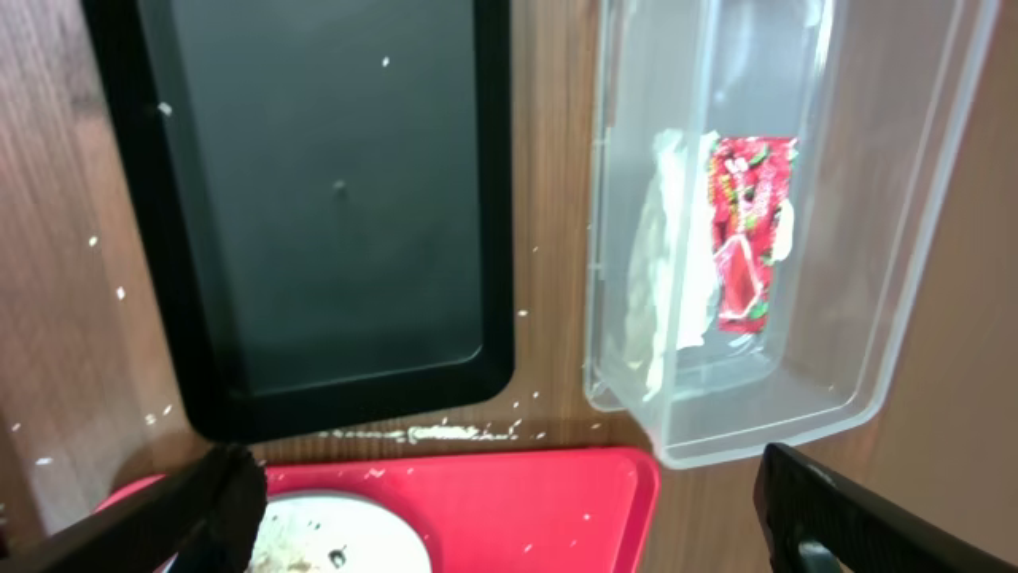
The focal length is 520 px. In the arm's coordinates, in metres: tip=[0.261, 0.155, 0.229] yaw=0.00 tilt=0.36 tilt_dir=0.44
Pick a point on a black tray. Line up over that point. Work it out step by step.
Black tray: pixel (312, 121)
Spot straight below the gripper: (380, 230)
Gap right in the picture ≈ -0.033 m
Gap up in the picture ≈ 0.062 m
Picture right, in the arm's axes = (cos(yaw), sin(yaw)) = (cos(0.00), sin(0.00)) = (1.000, 0.000)
Picture up, in the arm's axes = (-sin(yaw), cos(yaw)) = (0.000, 1.000)
Move = gap right × picture right + gap up × picture up = -0.033 × (1.000, 0.000) + 0.062 × (0.000, 1.000) = (-0.033, 0.062) m
Goal = tip + move = (0.261, 0.155) + (-0.033, 0.062) = (0.228, 0.217) m
Distance to move = √((-0.033)² + 0.062²) = 0.070 m
Already lined up (within 0.02 m)? 0.070 ≥ 0.02, so no
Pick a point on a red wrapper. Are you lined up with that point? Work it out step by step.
Red wrapper: pixel (751, 159)
Spot straight below the gripper: (380, 230)
Gap right in the picture ≈ 0.234 m
Gap up in the picture ≈ 0.042 m
Picture right, in the arm's axes = (cos(yaw), sin(yaw)) = (cos(0.00), sin(0.00)) = (1.000, 0.000)
Picture up, in the arm's axes = (-sin(yaw), cos(yaw)) = (0.000, 1.000)
Move = gap right × picture right + gap up × picture up = 0.234 × (1.000, 0.000) + 0.042 × (0.000, 1.000) = (0.234, 0.042) m
Goal = tip + move = (0.261, 0.155) + (0.234, 0.042) = (0.495, 0.197) m
Distance to move = √(0.234² + 0.042²) = 0.238 m
Lined up (within 0.02 m)? 0.238 ≥ 0.02, so no
